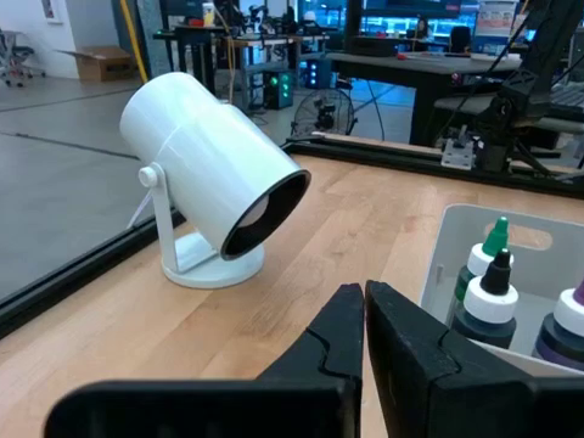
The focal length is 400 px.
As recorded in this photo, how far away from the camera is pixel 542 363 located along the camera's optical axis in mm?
197

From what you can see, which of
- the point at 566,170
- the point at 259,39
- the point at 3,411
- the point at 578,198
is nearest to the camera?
the point at 3,411

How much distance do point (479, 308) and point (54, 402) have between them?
0.930ft

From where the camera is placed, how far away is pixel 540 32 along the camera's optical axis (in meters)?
0.532

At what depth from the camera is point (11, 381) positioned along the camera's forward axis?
0.292 meters

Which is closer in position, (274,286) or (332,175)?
(274,286)

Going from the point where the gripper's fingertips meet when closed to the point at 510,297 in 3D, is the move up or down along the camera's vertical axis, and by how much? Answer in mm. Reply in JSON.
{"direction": "down", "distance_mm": 25}

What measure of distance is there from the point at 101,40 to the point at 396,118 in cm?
440.4

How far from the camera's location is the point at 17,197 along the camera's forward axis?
252.5cm

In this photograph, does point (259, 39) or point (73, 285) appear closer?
point (73, 285)

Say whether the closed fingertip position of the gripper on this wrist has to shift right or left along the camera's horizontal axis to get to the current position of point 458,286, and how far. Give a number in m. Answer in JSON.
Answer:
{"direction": "right", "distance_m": 0.097}

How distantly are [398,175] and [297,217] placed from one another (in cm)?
24.1

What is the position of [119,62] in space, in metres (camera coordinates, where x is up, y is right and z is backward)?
(2.153, -2.356, -5.623)

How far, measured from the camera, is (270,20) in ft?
13.449

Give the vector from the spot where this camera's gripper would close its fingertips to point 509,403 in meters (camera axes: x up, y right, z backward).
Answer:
(0.001, 0.003, 0.070)

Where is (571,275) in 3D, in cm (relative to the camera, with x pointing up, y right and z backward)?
(-5.3, 26.1, -34.6)

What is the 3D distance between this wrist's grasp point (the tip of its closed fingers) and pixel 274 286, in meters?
0.288

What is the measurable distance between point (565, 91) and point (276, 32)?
362.5cm

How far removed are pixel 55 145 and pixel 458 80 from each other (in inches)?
137.08

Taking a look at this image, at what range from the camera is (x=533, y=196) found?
0.602 m

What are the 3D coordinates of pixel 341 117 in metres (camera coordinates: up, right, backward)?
(0.901, 0.444, -3.486)

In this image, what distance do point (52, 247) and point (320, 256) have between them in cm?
194.9

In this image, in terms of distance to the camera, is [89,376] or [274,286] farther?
[274,286]

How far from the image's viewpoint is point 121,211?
7.708 feet

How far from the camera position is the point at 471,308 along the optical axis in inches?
8.78

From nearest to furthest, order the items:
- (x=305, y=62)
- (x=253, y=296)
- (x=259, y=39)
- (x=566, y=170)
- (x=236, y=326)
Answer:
(x=236, y=326) < (x=253, y=296) < (x=566, y=170) < (x=259, y=39) < (x=305, y=62)

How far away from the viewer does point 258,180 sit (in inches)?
12.73
